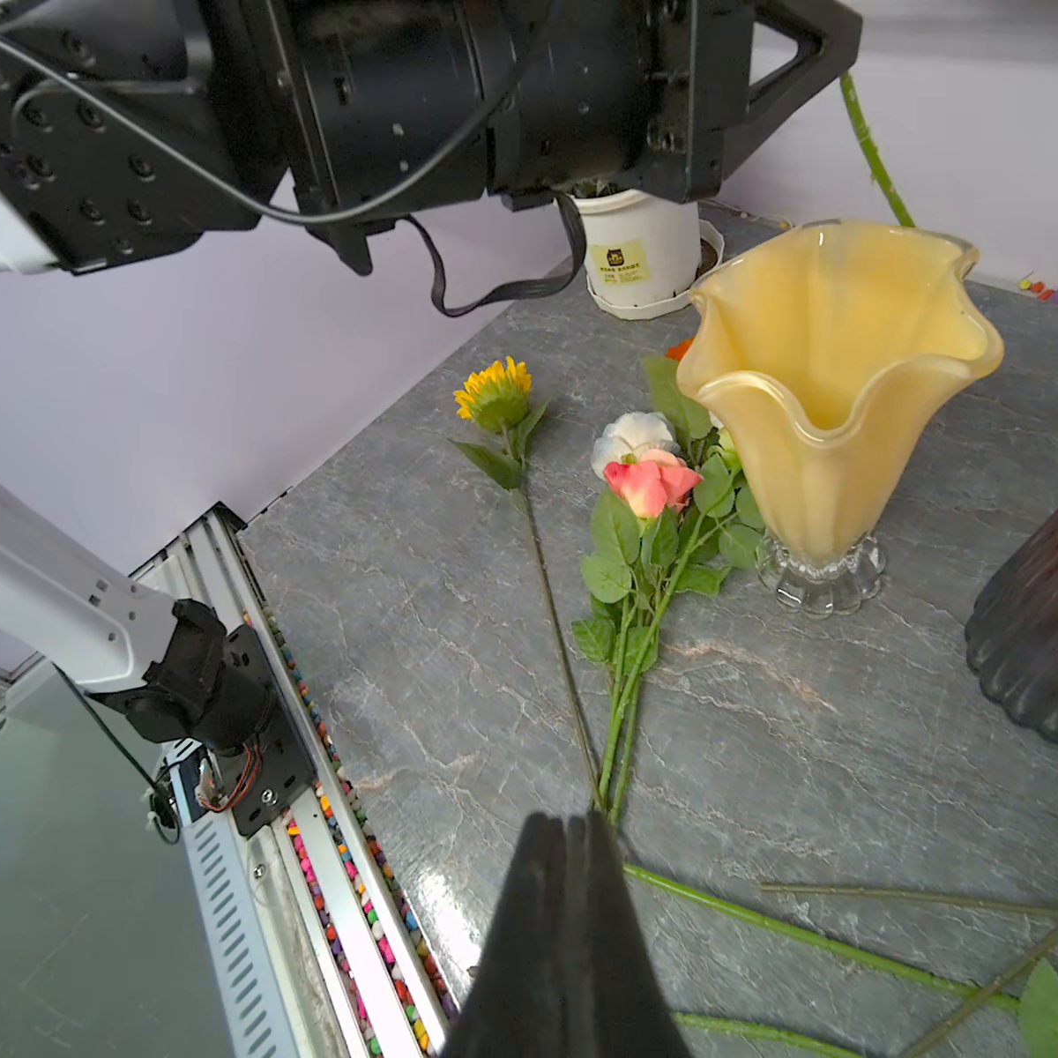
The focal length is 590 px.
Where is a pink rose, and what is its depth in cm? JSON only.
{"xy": [653, 482], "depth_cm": 47.4}
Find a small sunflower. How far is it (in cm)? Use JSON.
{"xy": [495, 391], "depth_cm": 61.5}
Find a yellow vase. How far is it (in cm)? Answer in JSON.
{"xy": [842, 339], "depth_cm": 31.9}
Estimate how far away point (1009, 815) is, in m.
0.341
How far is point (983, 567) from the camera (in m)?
0.420
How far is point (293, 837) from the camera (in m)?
0.476
